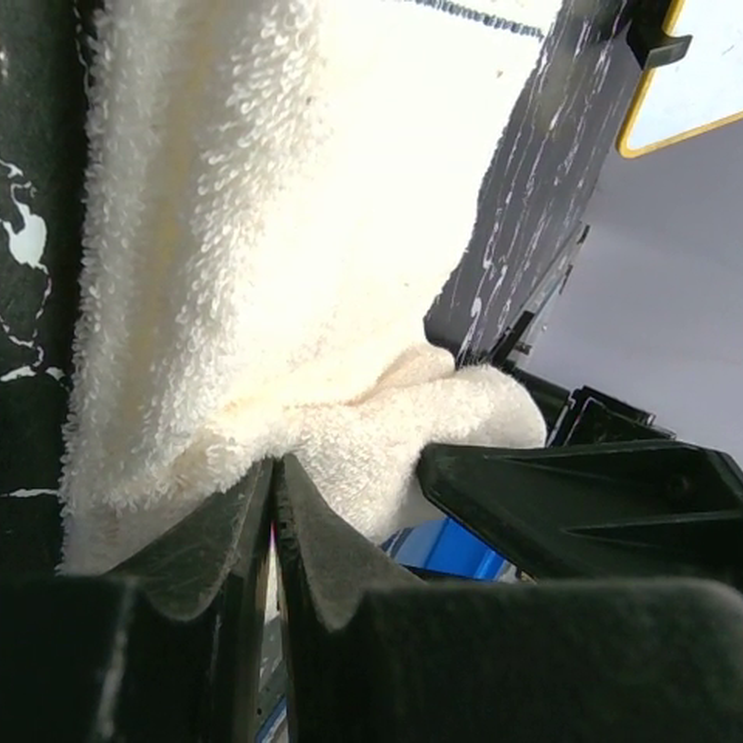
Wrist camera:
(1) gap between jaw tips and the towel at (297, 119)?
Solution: 81 millimetres
